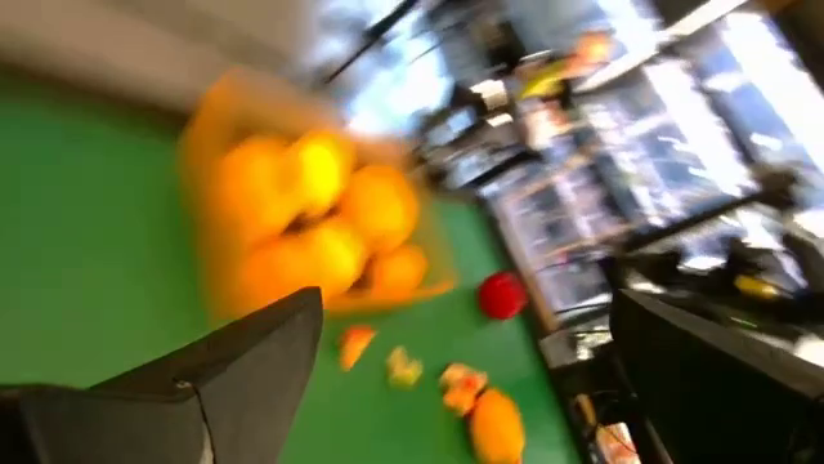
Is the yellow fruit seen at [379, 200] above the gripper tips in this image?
yes
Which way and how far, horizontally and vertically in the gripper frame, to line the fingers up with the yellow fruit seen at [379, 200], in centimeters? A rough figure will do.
5 centimeters left / 5 centimeters down
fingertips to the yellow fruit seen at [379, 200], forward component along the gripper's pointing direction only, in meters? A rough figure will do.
0.29 meters
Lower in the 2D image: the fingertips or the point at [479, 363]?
the point at [479, 363]
